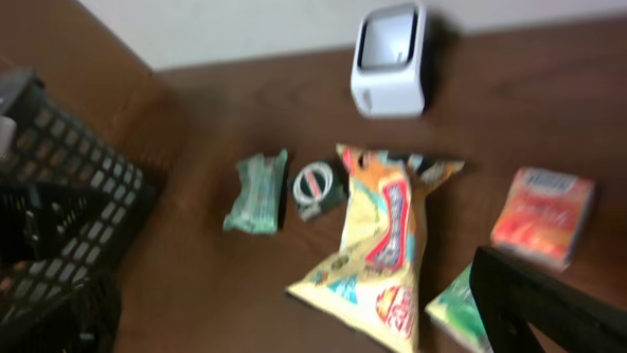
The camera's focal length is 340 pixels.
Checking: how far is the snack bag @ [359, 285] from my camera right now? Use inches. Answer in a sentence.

It's about 11.7 inches away.

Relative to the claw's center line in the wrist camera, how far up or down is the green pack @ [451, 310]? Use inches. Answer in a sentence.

Go 5.9 inches down.

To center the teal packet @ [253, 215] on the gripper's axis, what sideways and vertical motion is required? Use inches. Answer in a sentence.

Move the gripper 1.7 inches left and 7.1 inches down.

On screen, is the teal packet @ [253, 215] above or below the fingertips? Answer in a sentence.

In the 2D image, the teal packet @ [253, 215] is above the fingertips.

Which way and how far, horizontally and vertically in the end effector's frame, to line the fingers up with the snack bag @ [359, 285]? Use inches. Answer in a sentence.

In gripper coordinates, pointing the fingers straight at the snack bag @ [359, 285] calls for a shift of 2.5 inches right and 5.9 inches down.

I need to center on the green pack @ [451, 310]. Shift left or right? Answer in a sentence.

That's right.

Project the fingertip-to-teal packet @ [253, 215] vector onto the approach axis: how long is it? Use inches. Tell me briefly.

12.0 inches forward.

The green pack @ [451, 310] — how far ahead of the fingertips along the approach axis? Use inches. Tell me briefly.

Still 5.0 inches.

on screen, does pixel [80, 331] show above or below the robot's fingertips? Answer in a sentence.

Pixel [80, 331] appears below the robot's fingertips in the shot.

